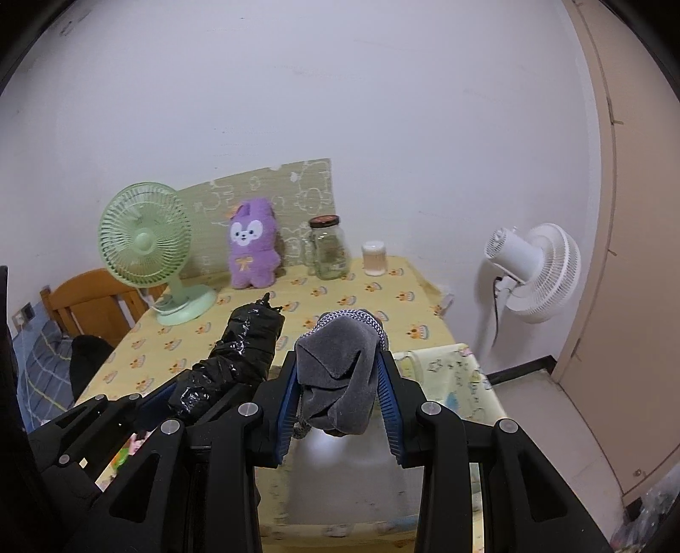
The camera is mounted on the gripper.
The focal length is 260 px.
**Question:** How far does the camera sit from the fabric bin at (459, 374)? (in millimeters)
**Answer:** 226 mm.

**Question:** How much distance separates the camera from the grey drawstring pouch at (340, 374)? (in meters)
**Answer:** 0.094 m.

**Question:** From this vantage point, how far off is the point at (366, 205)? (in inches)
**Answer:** 25.8 in.

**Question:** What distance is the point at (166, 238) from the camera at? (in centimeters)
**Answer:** 42.0 cm.

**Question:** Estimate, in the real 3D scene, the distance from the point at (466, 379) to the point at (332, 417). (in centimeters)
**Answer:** 16.9 cm.

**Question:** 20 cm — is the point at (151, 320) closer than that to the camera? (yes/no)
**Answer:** No.

